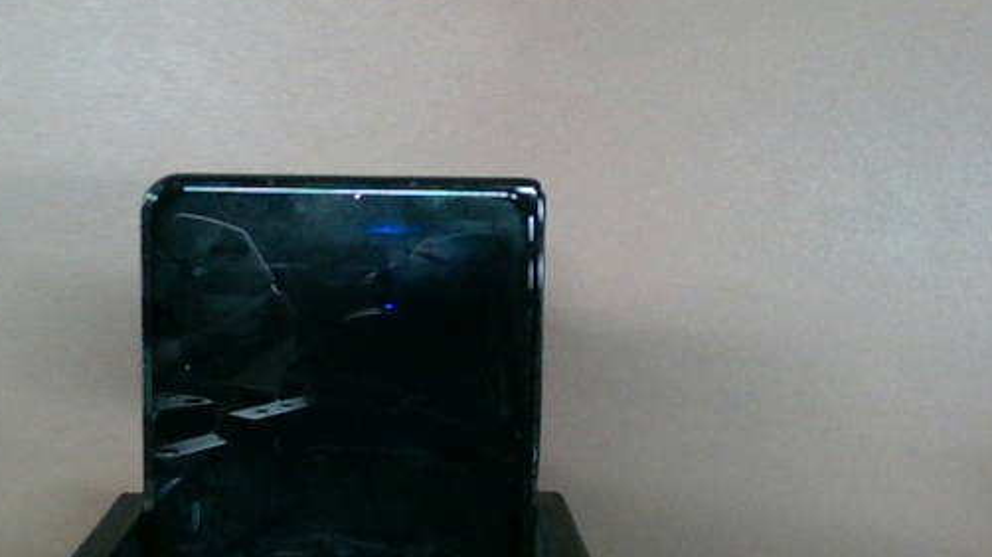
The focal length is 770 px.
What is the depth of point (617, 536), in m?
0.218
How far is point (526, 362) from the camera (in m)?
0.128
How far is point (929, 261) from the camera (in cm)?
22.1
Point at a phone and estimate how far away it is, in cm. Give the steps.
Location: (344, 324)
Edge pixels: (145, 437), (538, 437)
Size in pixels = 538 - 145 = 393 px
Real size ~ 6.7 cm
Distance = focal length * real size / size in pixels = 770 * 6.7 / 393 = 13.1 cm
